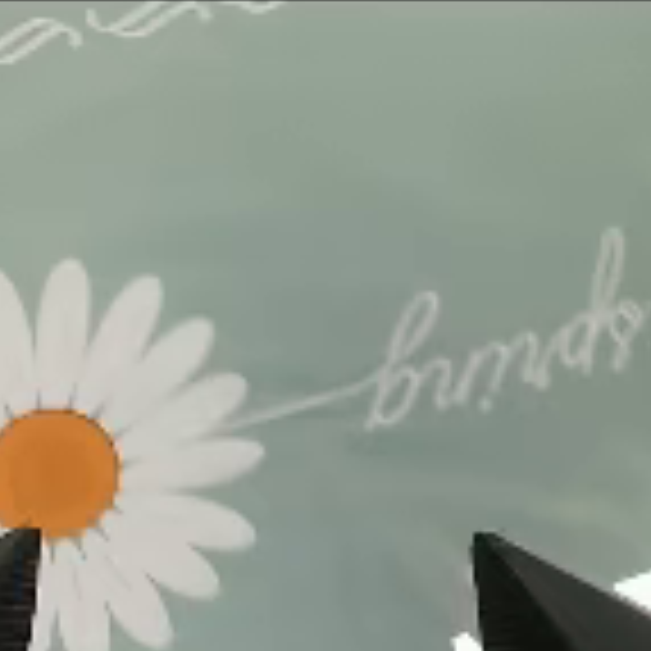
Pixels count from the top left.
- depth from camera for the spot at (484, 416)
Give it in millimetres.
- 345 mm
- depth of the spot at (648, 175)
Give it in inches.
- 13.9 in
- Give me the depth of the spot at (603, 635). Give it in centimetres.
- 9.2 cm
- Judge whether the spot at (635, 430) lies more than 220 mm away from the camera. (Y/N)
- Y
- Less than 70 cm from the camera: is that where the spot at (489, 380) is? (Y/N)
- Y
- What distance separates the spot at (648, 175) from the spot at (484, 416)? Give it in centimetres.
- 9.2 cm
